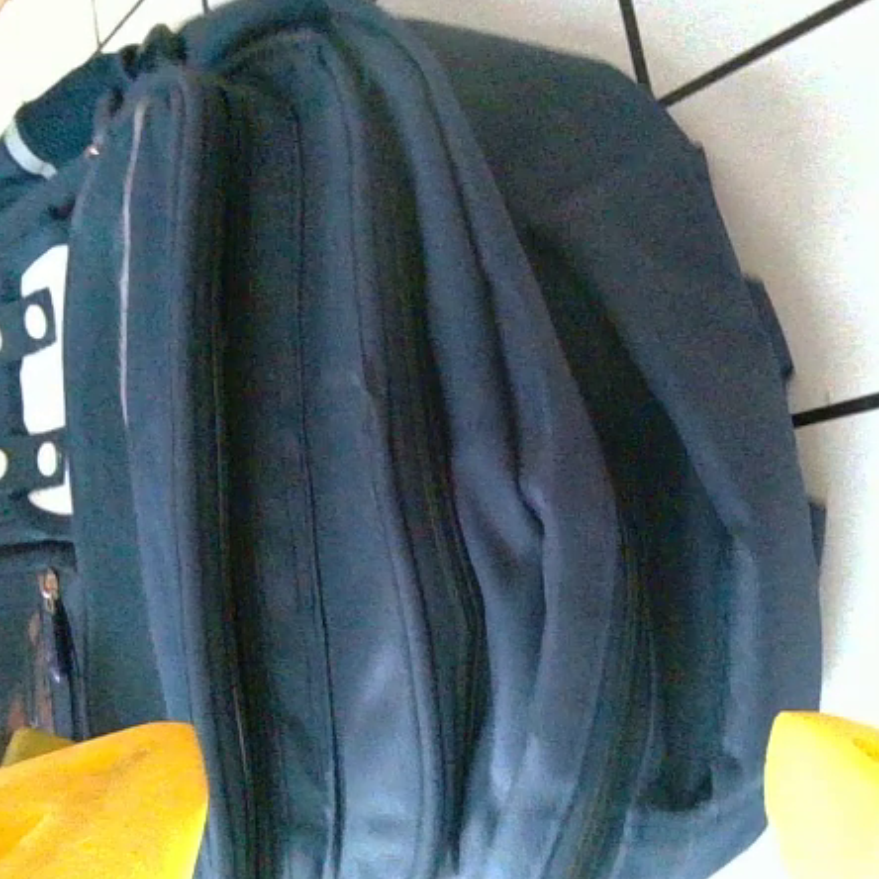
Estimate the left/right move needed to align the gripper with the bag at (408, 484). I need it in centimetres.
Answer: Left: 1.4 cm.
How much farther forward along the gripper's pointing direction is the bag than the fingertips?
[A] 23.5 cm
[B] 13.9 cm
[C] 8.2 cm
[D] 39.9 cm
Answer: C
